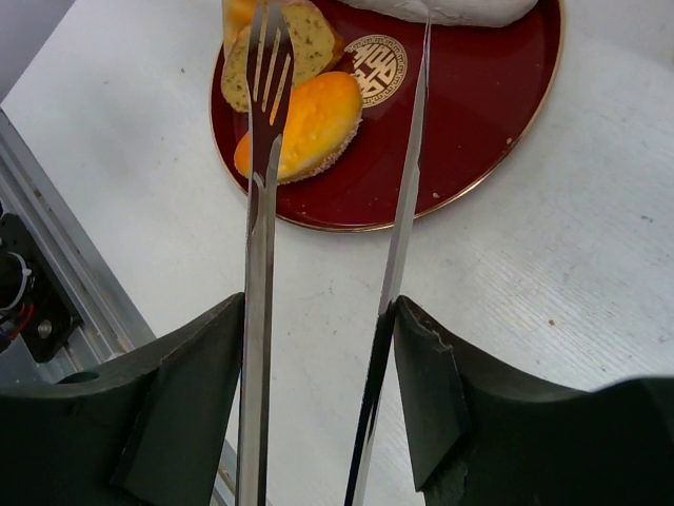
Operator: If the left and right halves of the photo were swapped, would the part of the plate at (x=492, y=74) end up in the left half?
Robot: yes
Operator: If the centre marker had to be moved to sit on the plate at (x=492, y=74), should the marker go left or right?
Robot: right
